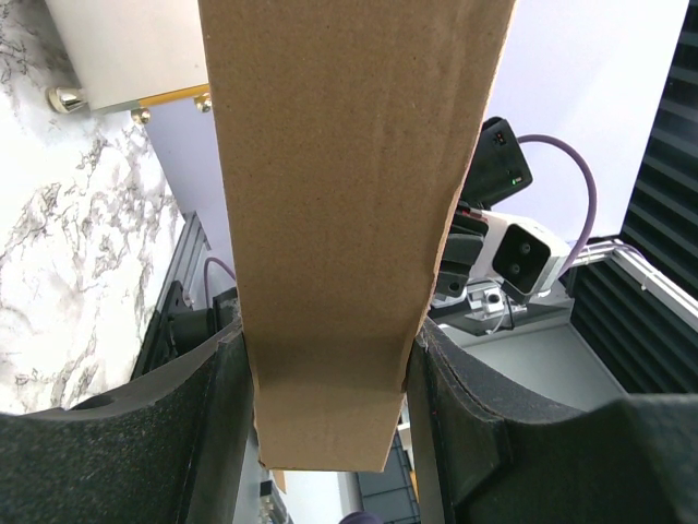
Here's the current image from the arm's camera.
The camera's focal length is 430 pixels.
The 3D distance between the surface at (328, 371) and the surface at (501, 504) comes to 7.4 centimetres.
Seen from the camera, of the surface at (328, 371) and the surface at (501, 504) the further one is the surface at (328, 371).
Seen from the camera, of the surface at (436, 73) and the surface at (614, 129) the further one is the surface at (614, 129).
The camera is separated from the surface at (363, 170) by 8.9 centimetres.
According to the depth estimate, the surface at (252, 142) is 8.5 centimetres from the camera.
